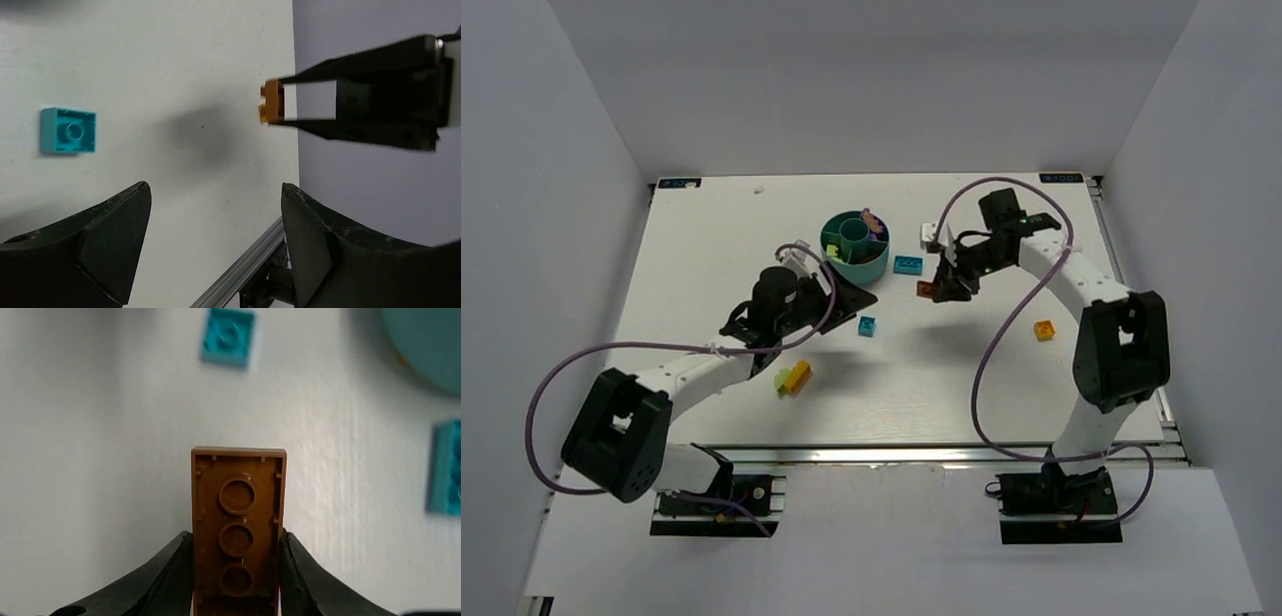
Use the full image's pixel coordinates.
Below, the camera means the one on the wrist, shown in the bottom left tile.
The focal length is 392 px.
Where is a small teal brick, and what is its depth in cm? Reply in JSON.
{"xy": [228, 336], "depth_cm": 25.4}
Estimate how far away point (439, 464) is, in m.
0.263
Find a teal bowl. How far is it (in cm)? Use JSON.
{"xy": [453, 358], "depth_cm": 21.3}
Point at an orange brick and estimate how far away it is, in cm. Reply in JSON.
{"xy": [238, 534], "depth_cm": 13.7}
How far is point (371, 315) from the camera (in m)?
0.272
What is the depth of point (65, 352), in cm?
27.0
